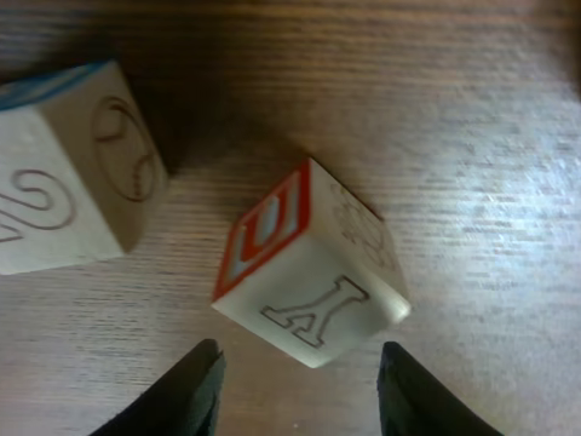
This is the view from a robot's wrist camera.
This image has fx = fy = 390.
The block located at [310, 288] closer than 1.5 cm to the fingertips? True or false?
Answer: False
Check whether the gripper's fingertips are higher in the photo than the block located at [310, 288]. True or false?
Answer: False
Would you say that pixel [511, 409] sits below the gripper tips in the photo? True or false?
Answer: True
